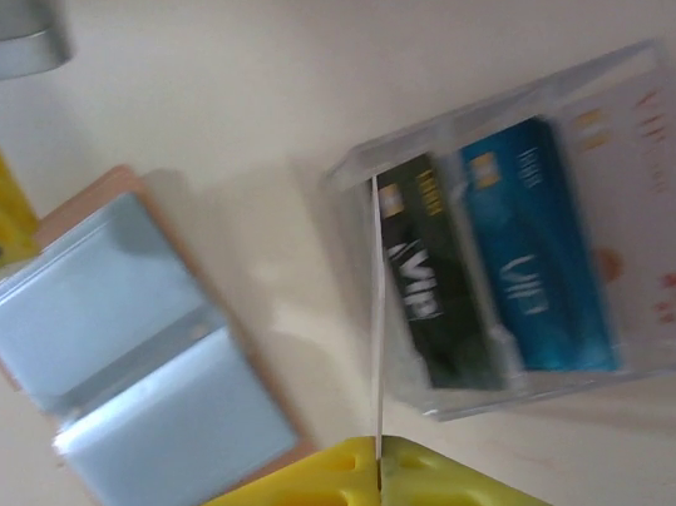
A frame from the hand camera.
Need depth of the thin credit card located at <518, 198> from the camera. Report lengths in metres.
about 0.166 metres
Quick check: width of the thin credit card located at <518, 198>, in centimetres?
about 3.3 centimetres
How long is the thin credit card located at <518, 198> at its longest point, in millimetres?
about 84 millimetres
